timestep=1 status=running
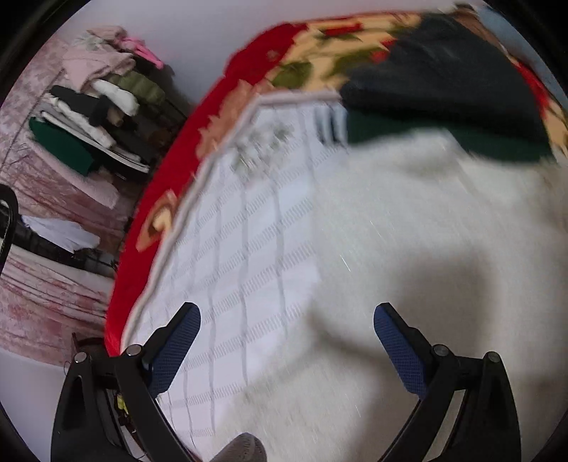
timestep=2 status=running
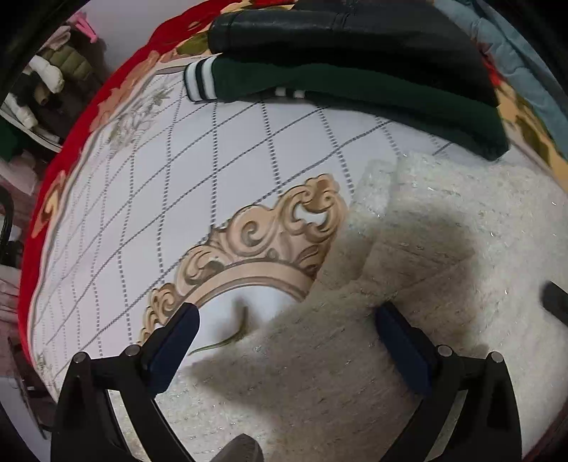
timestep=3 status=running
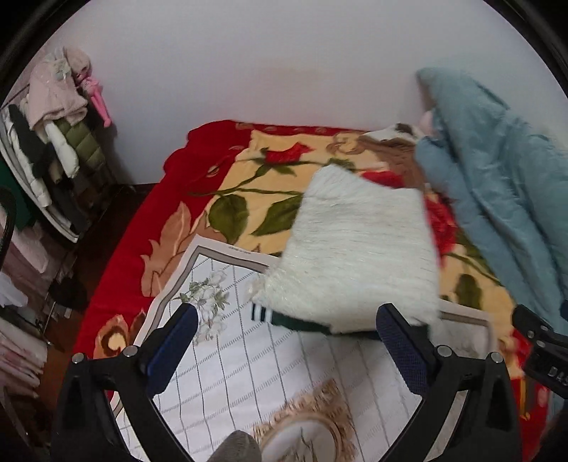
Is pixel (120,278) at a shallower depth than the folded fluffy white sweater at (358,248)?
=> No
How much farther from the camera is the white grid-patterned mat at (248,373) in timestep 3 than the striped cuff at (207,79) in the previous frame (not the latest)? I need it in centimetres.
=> 17.9 centimetres
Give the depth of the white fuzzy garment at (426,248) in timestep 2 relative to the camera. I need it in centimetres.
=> 11.5 centimetres
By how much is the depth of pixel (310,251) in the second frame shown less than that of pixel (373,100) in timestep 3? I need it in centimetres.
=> 56.4 centimetres
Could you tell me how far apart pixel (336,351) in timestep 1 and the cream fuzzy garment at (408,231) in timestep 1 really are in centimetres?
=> 14.4 centimetres
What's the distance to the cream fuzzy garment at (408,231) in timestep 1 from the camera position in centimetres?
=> 20.4 centimetres
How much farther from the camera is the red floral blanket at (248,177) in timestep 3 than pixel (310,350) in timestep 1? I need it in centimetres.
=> 48.7 centimetres
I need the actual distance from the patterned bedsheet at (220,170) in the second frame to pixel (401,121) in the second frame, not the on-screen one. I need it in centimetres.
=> 17.3 centimetres
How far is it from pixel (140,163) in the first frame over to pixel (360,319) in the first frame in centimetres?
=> 136.7 centimetres
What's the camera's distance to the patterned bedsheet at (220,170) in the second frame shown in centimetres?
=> 17.3 centimetres
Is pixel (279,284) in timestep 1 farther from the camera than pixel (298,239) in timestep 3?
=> No
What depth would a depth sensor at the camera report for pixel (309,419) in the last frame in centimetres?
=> 29.1 centimetres
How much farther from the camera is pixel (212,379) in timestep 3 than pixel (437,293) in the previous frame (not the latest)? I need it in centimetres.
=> 24.3 centimetres
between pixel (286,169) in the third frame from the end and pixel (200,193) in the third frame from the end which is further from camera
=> Pixel (200,193) in the third frame from the end
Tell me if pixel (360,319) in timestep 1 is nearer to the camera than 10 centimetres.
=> No
